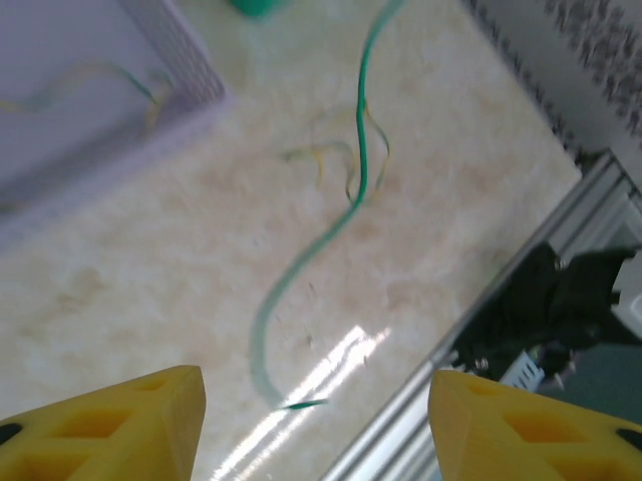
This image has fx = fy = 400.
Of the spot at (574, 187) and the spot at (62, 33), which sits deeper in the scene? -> spot at (574, 187)
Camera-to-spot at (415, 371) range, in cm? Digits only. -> 42.9
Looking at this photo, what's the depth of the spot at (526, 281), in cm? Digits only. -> 48.1
